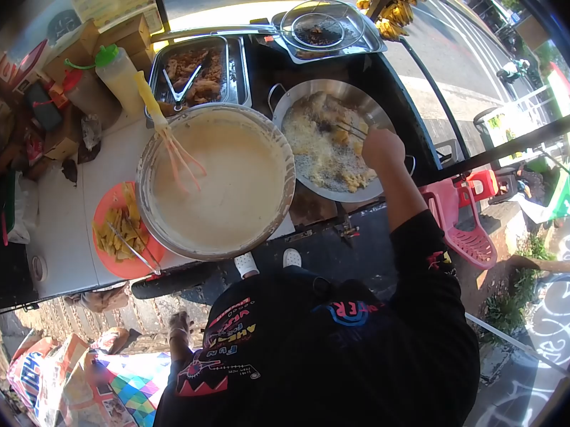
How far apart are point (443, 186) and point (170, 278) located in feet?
6.584

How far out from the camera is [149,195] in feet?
1.177

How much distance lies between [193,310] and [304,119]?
4.499 ft

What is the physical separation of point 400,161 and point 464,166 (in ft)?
1.126

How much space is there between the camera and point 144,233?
415mm

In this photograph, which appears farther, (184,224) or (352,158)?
(352,158)

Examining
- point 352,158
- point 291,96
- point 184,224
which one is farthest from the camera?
point 352,158

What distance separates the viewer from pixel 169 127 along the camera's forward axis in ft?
1.119

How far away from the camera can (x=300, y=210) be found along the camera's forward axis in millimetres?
824

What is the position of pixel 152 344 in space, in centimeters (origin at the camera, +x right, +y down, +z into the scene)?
(-85.5, 85.1, 103.5)

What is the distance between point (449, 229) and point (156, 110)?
6.184 feet

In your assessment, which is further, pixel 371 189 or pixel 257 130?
pixel 371 189

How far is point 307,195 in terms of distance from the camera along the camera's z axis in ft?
2.703

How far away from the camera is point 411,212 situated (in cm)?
34.7

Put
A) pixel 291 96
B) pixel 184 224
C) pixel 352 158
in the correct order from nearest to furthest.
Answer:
pixel 184 224 → pixel 291 96 → pixel 352 158

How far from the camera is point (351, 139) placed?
2.261ft

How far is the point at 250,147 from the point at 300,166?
0.241 meters

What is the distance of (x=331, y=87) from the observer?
0.560 meters

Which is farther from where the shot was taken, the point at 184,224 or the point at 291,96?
the point at 291,96

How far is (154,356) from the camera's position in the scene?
828 mm

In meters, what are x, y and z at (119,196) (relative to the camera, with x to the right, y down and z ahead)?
(-0.381, -0.040, 0.399)

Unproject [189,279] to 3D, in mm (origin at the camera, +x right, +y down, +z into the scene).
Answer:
(-512, 355, 1052)

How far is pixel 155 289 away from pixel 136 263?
0.568 meters
